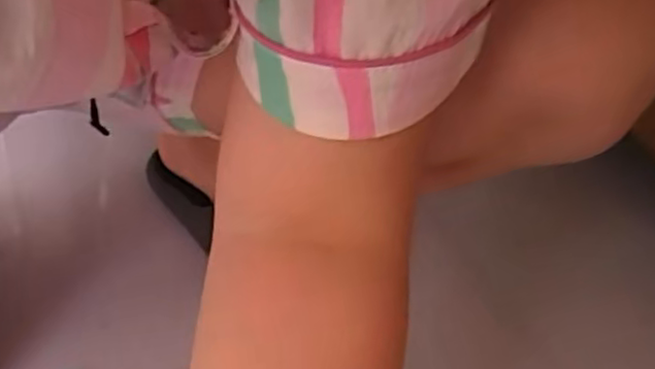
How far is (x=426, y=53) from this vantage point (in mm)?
255

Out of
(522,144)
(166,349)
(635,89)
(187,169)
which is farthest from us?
(187,169)

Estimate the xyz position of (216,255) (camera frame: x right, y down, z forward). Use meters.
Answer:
(-0.052, 0.033, 0.326)

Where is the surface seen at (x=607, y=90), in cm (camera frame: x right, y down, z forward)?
(12.1, -4.1, 31.6)

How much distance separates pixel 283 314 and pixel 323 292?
0.066 feet

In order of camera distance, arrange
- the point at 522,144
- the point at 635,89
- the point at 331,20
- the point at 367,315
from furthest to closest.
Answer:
the point at 522,144 → the point at 635,89 → the point at 367,315 → the point at 331,20

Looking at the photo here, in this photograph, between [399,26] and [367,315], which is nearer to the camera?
[399,26]

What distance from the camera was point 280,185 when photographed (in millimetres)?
294

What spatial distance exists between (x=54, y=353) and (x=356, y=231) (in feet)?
1.302

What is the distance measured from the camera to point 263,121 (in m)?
0.293

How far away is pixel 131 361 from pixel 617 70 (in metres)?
0.435

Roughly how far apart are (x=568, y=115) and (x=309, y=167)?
0.421ft

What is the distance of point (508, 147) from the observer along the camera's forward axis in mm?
354

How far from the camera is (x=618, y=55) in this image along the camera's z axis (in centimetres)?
30.2

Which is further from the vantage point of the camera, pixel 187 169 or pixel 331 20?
pixel 187 169

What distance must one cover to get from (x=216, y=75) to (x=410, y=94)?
0.169 meters

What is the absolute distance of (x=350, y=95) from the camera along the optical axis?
257 mm

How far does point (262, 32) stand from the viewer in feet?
0.839

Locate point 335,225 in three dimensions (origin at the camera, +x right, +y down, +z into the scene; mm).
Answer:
(3, 16, 283)

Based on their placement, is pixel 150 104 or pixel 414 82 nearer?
pixel 414 82

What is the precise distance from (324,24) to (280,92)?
0.115 feet

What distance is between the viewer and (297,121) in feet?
0.876

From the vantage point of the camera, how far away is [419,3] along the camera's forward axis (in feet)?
0.789
